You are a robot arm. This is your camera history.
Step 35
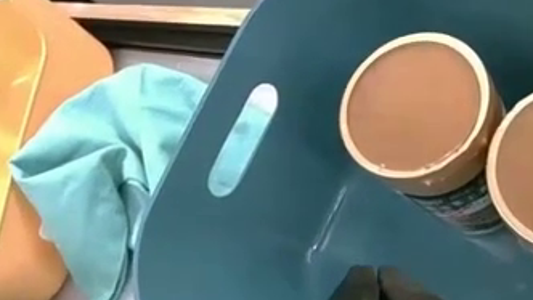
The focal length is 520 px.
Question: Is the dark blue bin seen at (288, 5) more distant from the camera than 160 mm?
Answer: yes

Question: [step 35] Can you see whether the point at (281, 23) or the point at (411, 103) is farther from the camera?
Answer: That's the point at (281, 23).

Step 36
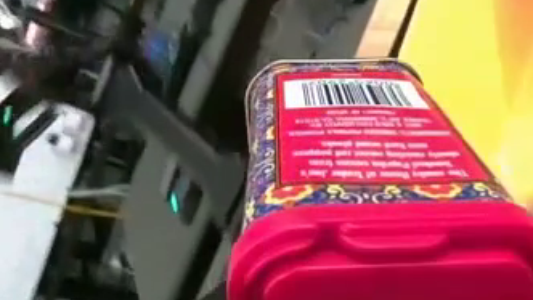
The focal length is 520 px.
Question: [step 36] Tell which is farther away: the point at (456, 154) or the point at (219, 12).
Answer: I think the point at (219, 12).

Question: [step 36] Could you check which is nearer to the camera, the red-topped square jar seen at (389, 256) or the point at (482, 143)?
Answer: The red-topped square jar seen at (389, 256), by the look of it.

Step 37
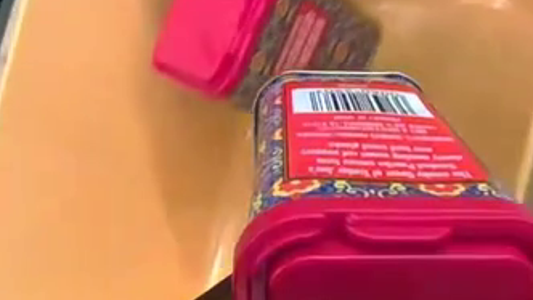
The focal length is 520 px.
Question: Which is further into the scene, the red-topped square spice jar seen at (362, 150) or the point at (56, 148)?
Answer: The farther one is the point at (56, 148).

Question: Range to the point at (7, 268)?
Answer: Around 193 mm.

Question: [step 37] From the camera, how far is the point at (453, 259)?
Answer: It's 66 mm away.

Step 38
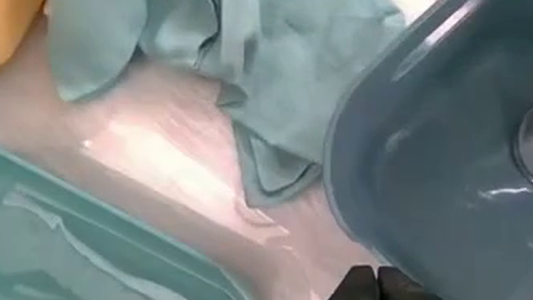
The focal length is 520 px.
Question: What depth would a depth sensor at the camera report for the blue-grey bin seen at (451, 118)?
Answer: Somewhere near 306 mm.

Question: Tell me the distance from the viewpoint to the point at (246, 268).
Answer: Depth: 318 mm.

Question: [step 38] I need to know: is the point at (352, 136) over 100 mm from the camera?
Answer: yes

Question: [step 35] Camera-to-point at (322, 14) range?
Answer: It's roughly 247 mm from the lens.

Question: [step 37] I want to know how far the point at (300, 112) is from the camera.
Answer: I'd say 106 mm.

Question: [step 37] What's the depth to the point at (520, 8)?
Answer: Its depth is about 205 mm.

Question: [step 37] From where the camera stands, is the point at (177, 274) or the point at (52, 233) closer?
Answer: Looks like the point at (52, 233).

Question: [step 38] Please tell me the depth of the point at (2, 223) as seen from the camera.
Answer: Estimated at 333 mm.

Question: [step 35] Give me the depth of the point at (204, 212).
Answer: Roughly 257 mm.

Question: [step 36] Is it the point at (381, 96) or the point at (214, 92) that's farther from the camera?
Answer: The point at (214, 92), I'd say.

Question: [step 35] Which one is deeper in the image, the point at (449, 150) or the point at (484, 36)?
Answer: It's the point at (484, 36).

